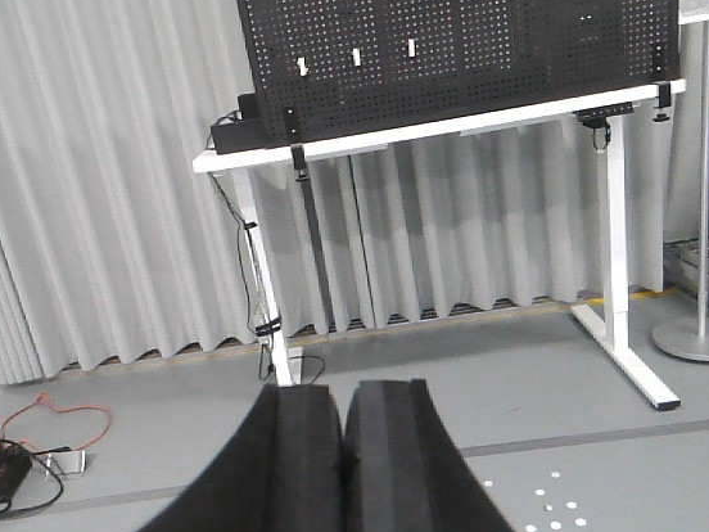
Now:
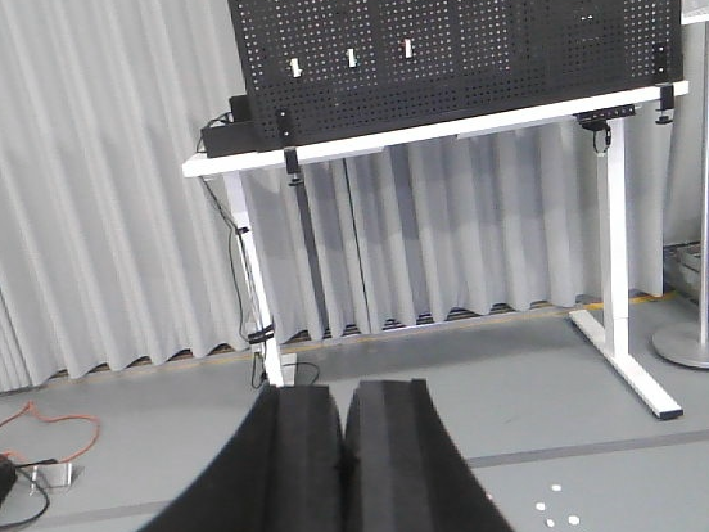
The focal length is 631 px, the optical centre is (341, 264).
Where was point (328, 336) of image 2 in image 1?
[333, 330]
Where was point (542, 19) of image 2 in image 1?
[542, 20]
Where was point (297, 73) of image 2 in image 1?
[304, 72]
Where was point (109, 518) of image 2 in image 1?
[121, 503]
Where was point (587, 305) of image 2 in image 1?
[588, 300]
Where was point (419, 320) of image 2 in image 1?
[423, 315]
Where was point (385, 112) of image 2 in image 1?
[390, 110]
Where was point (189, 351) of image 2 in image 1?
[197, 344]
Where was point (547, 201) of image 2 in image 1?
[549, 197]
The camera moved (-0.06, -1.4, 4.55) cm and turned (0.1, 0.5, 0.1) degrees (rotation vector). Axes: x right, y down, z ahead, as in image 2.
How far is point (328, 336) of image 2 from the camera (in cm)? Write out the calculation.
Same point in image 1: (333, 330)
Lens distortion: small
Without the rotation = (333, 330) rotated by (-0.1, -0.5, -0.1) degrees = (328, 331)
Disparity in y = 331 - 336 = -5 px, too small to triangulate
Estimated depth: about 237.4 cm
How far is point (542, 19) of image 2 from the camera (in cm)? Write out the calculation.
Same point in image 1: (542, 20)
Lens distortion: small
Without the rotation = (542, 20) rotated by (-0.1, -0.5, -0.1) degrees = (535, 22)
Disparity in x = 535 - 542 = -7 px, too small to triangulate
Estimated depth: about 140.5 cm
